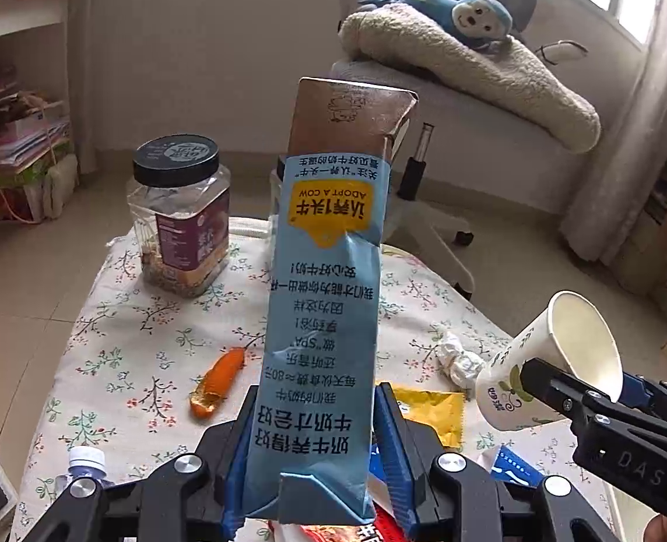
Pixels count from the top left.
closer one? the spot at pixel (123, 446) / the spot at pixel (141, 127)
(A) the spot at pixel (141, 127)
(B) the spot at pixel (123, 446)
(B)
distance camera the spot at pixel (176, 189)
(A) 6.0 inches
(B) 12.7 inches
(B)
Taking 20 inches as the threshold, is the spot at pixel (455, 168) beyond it from the camera?
(A) Yes
(B) No
(A)
